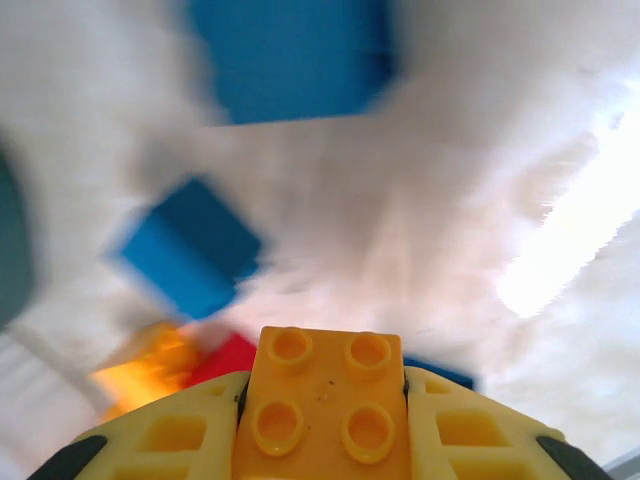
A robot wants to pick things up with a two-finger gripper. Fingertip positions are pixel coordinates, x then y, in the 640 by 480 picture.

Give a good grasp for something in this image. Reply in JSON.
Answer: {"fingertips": [[135, 194], [274, 300]]}

